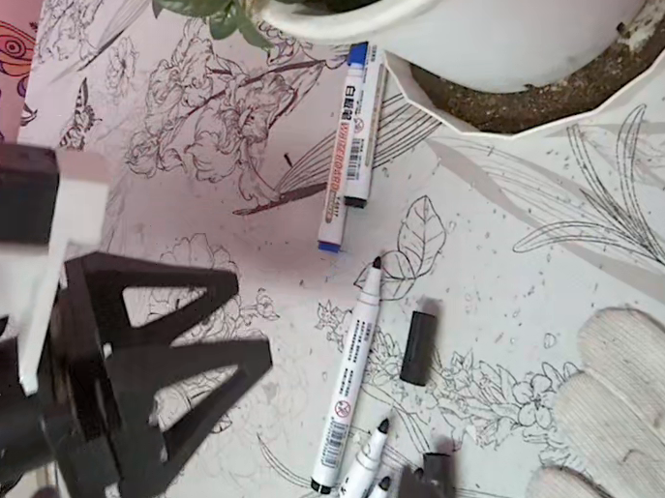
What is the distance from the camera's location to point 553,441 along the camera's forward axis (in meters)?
0.328

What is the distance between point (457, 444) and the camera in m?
0.355

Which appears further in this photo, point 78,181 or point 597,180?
point 597,180

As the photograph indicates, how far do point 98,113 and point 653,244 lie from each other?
486mm

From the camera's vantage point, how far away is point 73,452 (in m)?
0.257

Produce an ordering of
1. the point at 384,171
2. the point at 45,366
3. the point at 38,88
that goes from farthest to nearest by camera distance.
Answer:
1. the point at 38,88
2. the point at 384,171
3. the point at 45,366

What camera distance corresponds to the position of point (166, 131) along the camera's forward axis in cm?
53.4

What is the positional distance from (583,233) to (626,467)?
9.2 centimetres

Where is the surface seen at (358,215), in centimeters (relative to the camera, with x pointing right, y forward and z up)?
(1.2, 40.3, 2.1)

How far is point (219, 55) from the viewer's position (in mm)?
499

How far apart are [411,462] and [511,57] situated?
199 mm

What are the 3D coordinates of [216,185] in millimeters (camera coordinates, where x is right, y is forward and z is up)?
(-91, 487, 47)

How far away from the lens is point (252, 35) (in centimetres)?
23.4

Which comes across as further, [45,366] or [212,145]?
[212,145]

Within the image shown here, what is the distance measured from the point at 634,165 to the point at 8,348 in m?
0.286

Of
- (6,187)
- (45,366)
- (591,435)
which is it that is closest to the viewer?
(6,187)

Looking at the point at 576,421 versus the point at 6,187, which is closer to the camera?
the point at 6,187

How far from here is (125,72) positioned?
583 mm

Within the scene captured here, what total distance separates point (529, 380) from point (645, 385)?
0.049 metres

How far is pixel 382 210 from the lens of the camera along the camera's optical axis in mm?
394

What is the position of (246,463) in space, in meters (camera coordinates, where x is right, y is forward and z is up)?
(-0.060, 0.440, -0.127)

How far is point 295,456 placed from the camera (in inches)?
16.37

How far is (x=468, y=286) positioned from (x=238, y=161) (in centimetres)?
19.7
